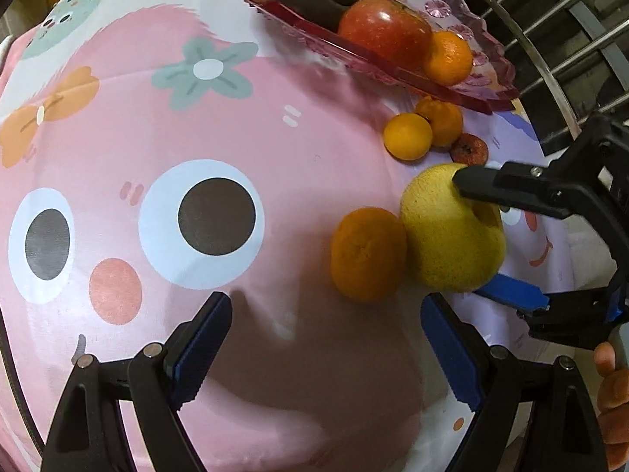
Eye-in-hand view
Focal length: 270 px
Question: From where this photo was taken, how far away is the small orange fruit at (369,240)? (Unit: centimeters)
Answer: 11.1

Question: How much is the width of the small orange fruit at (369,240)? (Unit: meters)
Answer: 0.034

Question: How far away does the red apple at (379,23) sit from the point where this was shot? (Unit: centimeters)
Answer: 12.5

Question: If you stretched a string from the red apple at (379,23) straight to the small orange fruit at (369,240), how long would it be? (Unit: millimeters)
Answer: 130

